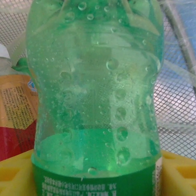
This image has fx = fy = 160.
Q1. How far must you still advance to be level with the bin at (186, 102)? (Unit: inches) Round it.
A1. 2 inches

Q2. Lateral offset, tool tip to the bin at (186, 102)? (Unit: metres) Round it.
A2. right: 0.07 metres

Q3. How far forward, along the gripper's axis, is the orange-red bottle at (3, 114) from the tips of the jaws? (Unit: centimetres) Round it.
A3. 3 centimetres

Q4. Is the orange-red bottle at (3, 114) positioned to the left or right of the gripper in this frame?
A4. left

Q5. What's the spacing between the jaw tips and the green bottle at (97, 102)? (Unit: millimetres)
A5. 44 millimetres

